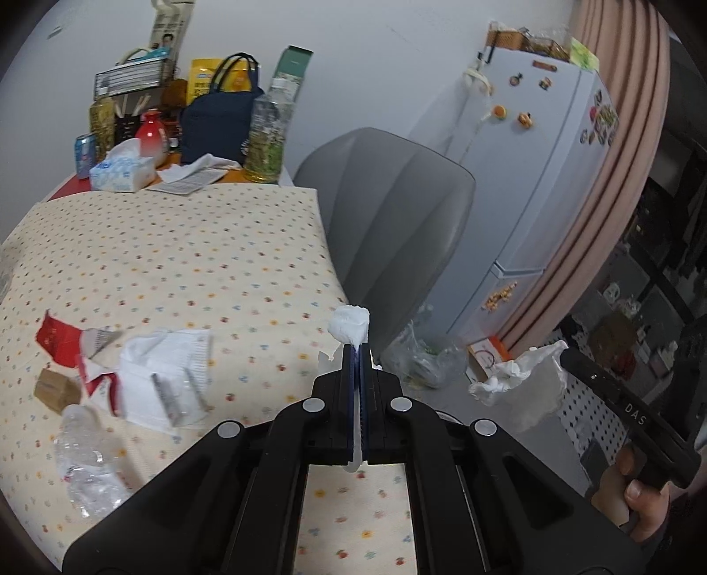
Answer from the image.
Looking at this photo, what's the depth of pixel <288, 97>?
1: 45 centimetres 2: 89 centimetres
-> 1
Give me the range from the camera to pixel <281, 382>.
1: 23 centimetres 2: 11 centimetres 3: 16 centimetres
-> 1
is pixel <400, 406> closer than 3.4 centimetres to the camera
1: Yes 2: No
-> 2
